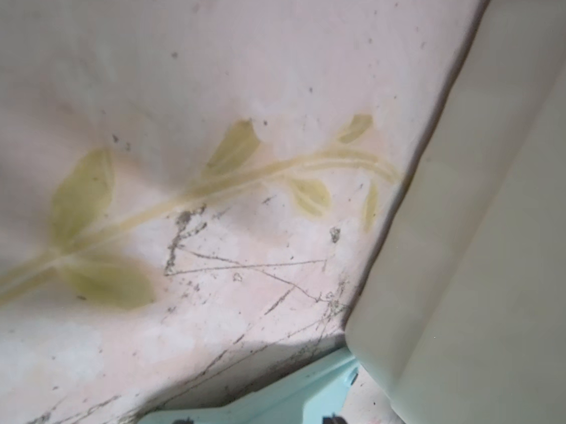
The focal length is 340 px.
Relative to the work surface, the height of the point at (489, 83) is 2.0 centimetres.
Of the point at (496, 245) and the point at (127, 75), the point at (496, 245) is higher.
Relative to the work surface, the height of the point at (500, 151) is 3.6 centimetres.
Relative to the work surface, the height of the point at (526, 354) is 7.8 centimetres.
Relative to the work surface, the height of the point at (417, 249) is 2.3 centimetres.
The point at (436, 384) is 5.8 centimetres above the work surface.
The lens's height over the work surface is 9.1 centimetres.
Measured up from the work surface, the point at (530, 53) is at 3.0 centimetres.
